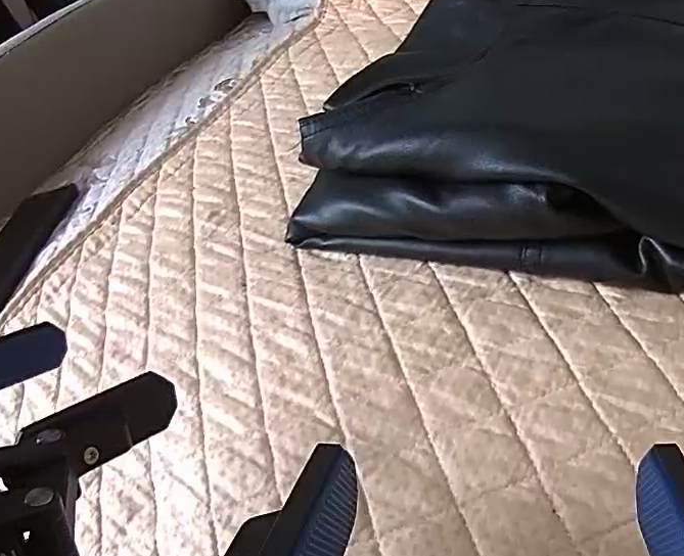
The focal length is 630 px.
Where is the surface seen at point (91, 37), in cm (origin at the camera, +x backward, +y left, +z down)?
(-60.1, 27.8, -25.0)

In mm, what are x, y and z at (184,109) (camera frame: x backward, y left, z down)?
(-556, 149, -152)

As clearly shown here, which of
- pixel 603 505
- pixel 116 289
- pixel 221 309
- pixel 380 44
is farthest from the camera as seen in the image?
pixel 380 44

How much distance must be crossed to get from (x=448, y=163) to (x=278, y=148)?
0.598 feet

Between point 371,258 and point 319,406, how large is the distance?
8.8cm

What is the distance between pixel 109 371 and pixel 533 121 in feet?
0.801

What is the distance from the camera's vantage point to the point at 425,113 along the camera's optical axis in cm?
29.5

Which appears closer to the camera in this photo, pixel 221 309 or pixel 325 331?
pixel 325 331

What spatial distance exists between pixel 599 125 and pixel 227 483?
227 mm

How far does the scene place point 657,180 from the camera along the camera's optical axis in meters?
0.243

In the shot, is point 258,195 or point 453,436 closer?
point 453,436

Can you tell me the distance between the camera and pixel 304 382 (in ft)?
0.874

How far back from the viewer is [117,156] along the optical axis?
53.1 centimetres

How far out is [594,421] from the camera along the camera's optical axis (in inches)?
8.29

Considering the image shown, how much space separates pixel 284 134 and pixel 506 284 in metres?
0.224

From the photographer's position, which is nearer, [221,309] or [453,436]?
[453,436]

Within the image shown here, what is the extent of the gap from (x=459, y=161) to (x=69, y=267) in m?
0.271

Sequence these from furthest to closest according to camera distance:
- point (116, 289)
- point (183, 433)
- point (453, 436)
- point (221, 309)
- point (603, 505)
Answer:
point (116, 289) → point (221, 309) → point (183, 433) → point (453, 436) → point (603, 505)

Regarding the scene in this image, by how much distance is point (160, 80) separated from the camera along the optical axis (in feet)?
2.184

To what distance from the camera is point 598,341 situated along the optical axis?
0.235 meters

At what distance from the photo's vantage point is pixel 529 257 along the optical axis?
0.868 ft

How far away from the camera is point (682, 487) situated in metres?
0.090

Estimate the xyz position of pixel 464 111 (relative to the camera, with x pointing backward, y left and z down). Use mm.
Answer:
(-292, -57, -80)
